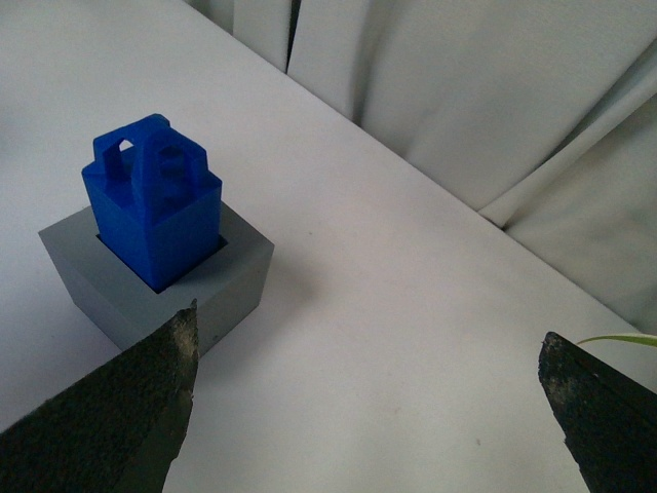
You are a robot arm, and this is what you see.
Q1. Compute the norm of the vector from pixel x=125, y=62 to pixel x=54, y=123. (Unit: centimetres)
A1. Close to 12.8 centimetres.

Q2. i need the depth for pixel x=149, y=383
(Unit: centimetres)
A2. 7.6 centimetres from the camera.

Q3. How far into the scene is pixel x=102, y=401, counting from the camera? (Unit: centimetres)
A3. 6.8 centimetres, roughly.

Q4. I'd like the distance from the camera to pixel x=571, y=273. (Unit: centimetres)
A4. Its depth is about 43.3 centimetres.

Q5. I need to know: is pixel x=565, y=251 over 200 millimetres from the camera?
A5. Yes.

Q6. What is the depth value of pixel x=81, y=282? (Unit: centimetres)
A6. I'd estimate 21.8 centimetres.

